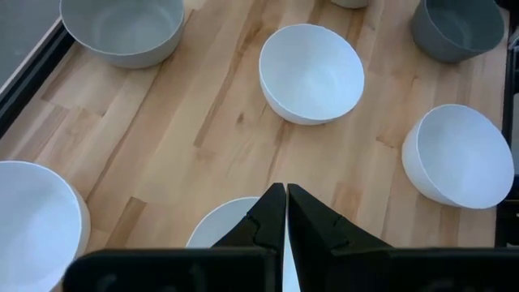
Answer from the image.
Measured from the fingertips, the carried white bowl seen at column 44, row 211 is 14.2 in away.
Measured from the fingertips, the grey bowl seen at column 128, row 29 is 16.8 in away.
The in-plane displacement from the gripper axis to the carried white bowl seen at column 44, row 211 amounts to 11.1 in to the left and 5.1 in down.
